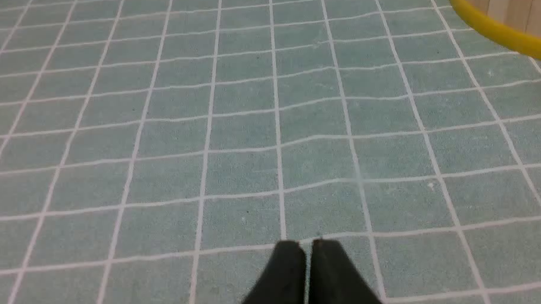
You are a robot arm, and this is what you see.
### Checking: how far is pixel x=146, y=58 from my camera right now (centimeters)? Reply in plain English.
Pixel x=146, y=58 appears at a camera distance of 44.8 centimeters.

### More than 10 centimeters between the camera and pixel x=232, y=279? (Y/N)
Y.

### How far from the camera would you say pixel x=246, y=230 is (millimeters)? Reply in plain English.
Pixel x=246, y=230 lies at roughly 301 millimeters from the camera.

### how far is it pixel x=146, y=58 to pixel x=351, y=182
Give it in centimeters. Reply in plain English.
Straight-line distance, pixel x=146, y=58 to pixel x=351, y=182: 22.0 centimeters.

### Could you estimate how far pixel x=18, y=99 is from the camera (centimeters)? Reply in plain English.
Seen from the camera, pixel x=18, y=99 lies at a depth of 42.1 centimeters.

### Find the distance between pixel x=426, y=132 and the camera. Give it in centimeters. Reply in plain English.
The distance between the lens and pixel x=426, y=132 is 34.3 centimeters.

